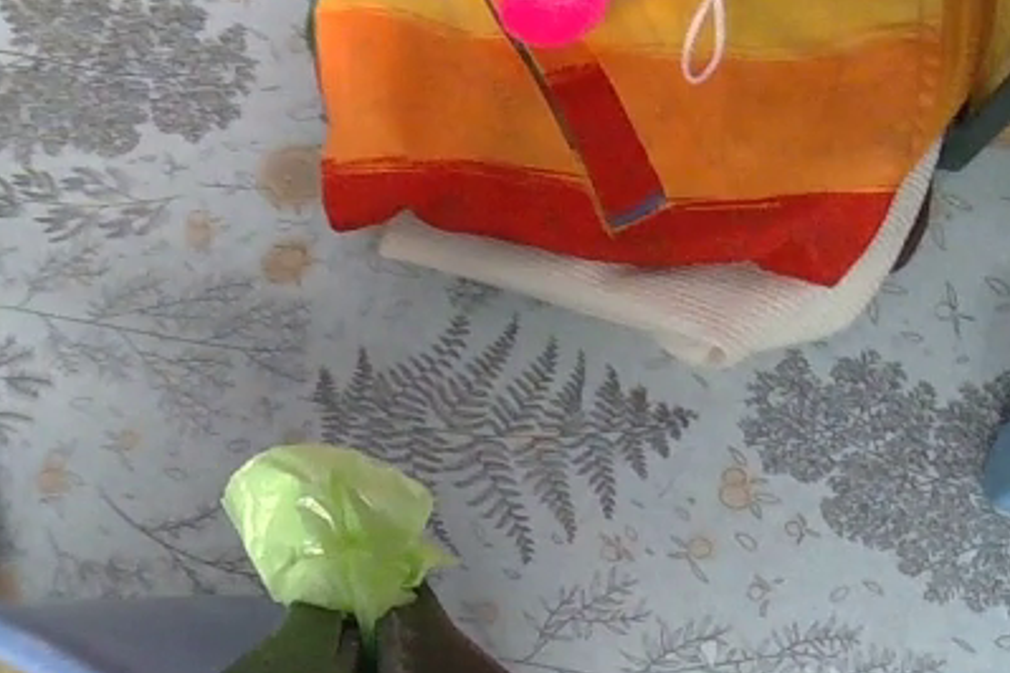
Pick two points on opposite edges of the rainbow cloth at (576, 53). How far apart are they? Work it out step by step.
True size: about 23.7 cm
Endpoints: (317, 53), (993, 53)
Size in the image = 993 - 317 = 676 px
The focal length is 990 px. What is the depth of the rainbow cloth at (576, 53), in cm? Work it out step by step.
Depth = focal length * true size / size in the image = 990 * 23.7 / 676 = 34.7 cm
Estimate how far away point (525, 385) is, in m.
0.41
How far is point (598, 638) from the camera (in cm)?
39.1
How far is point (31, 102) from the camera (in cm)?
47.6
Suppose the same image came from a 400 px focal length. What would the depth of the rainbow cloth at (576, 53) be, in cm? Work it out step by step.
Depth = focal length * true size / size in the image = 400 * 23.7 / 676 = 14.0 cm
